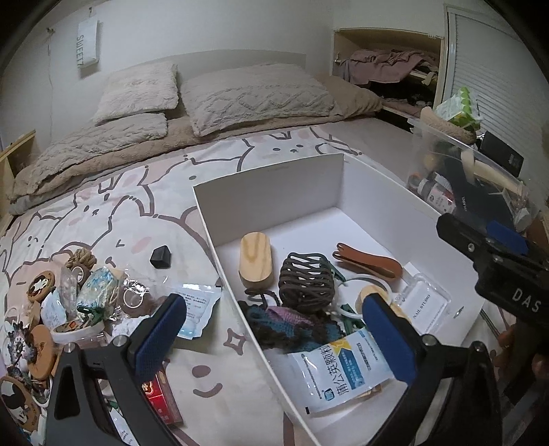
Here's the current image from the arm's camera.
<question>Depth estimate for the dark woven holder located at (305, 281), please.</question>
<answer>~21.4 cm.</answer>
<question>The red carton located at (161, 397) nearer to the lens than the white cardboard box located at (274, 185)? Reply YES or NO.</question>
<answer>YES.</answer>
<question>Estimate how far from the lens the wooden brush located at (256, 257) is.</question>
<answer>~28.4 cm.</answer>
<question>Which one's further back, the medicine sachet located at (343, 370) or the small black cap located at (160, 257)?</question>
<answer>The small black cap.</answer>
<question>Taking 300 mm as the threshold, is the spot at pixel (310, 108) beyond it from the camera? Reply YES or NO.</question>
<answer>YES.</answer>
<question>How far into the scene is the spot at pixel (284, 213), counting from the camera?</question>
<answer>~35.1 cm.</answer>
